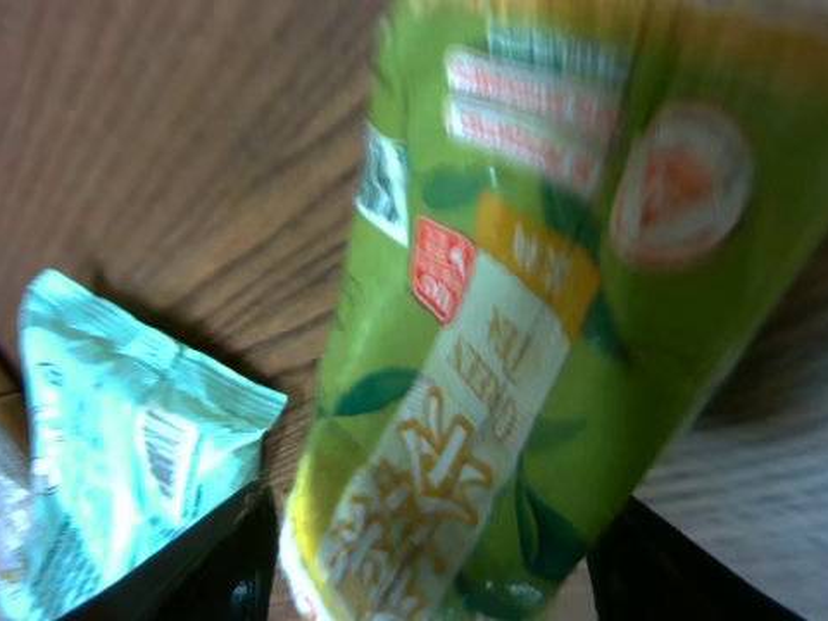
Question: To slide the green tea packet seen at <620, 145> until it touches the pale blue packet seen at <149, 416>, which way, right or left, must the green tea packet seen at <620, 145> be pushed as seen in the image?
Answer: Left

Question: If the photo were rotated 180 degrees, which side of the pale blue packet seen at <149, 416> would the green tea packet seen at <620, 145> be on, left or right?
Answer: Left

